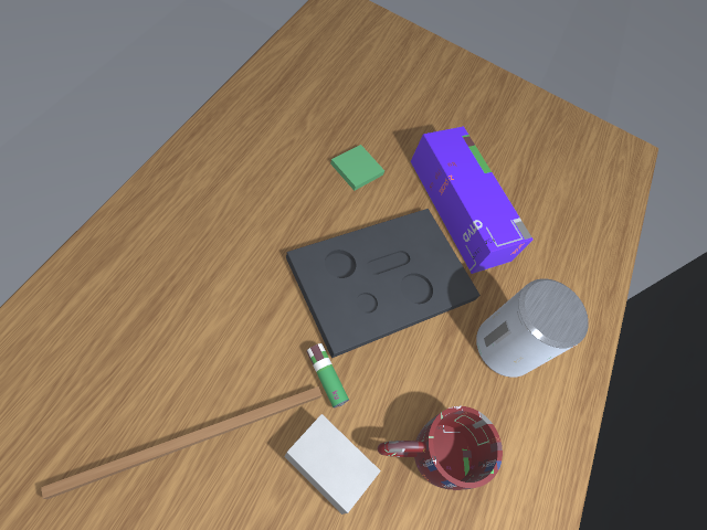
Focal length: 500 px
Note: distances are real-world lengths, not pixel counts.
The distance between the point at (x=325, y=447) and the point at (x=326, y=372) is 7.6 cm.
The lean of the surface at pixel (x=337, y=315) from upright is 90°.
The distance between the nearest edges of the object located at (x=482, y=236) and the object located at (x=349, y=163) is 4.8 cm.
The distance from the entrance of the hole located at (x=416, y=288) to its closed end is 0.6 cm.
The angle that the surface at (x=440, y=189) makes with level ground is 90°.
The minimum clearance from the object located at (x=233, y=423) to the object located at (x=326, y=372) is 0.5 cm.
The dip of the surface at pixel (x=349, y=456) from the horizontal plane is 0°.
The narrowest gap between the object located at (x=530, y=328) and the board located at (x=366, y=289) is 2.8 cm.
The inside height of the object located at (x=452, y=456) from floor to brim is 5.3 cm.
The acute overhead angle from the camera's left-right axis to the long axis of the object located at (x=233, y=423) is 23°.
